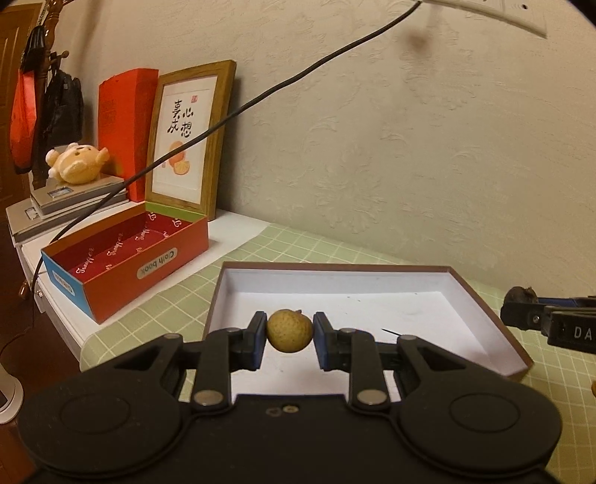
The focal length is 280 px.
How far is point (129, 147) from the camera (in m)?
0.603
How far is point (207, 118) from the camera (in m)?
0.512
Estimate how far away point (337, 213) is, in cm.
52.9
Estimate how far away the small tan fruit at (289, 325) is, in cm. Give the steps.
Physical span ≈ 2.2 cm
Edge pixels: (289, 309), (289, 352)
Apparent span = 352 − 309 = 43 px
Distance = focal length × physical span / apparent span = 280 × 2.2 / 43 = 14.3 cm
